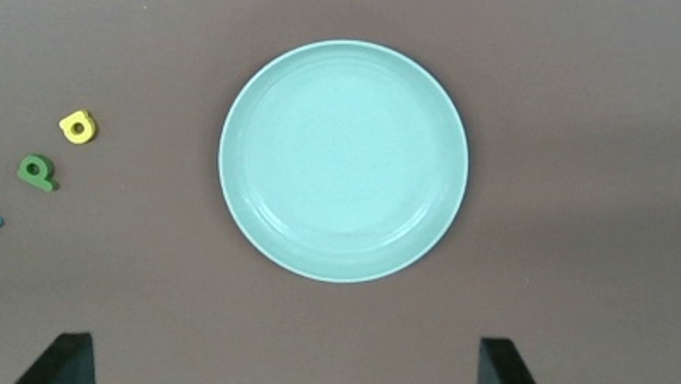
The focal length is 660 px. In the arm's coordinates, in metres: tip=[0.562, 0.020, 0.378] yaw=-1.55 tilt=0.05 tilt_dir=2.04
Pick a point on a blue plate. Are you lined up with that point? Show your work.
Blue plate: pixel (343, 141)
Going straight down, the gripper lands at: (339, 123)
Gap right in the image: about 0.003 m
Gap up in the image: about -0.015 m
Image right, in the arm's axes = (cos(yaw), sin(yaw)) = (cos(-1.55), sin(-1.55)) = (0.021, -1.000)
Image up, in the arm's axes = (-sin(yaw), cos(yaw)) = (1.000, 0.021)
Move = gap right * image right + gap up * image up = 0.003 * (0.021, -1.000) + (-0.015) * (1.000, 0.021) = (-0.015, -0.003) m
Goal = tip + move = (0.562, 0.020) + (-0.015, -0.003) = (0.547, 0.017) m
Length of the move = sqrt((-0.015)^2 + (-0.003)^2) = 0.015 m
Lined up (within 0.02 m)? 0.015 < 0.02, so yes
